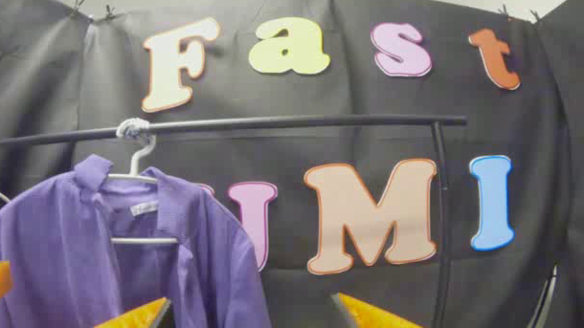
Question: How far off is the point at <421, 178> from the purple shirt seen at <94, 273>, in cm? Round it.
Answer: 75 centimetres

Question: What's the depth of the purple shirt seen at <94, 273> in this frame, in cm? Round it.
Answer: 28 centimetres

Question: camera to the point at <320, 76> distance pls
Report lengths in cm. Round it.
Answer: 85 centimetres

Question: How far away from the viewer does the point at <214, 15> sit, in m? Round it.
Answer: 0.92 metres

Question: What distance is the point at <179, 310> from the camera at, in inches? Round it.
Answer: 14 inches

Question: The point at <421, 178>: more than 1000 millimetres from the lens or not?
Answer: No

